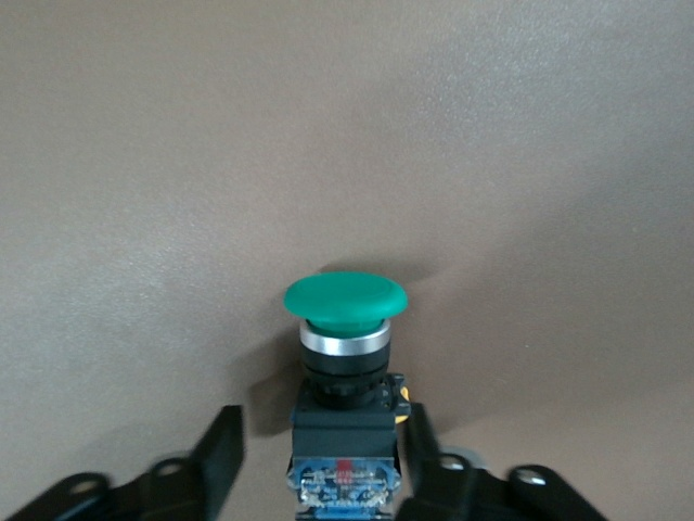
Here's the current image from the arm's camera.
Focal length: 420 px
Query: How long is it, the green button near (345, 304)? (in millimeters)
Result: Around 37 millimeters long.
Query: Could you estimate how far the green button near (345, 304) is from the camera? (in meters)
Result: Somewhere near 0.123 meters.
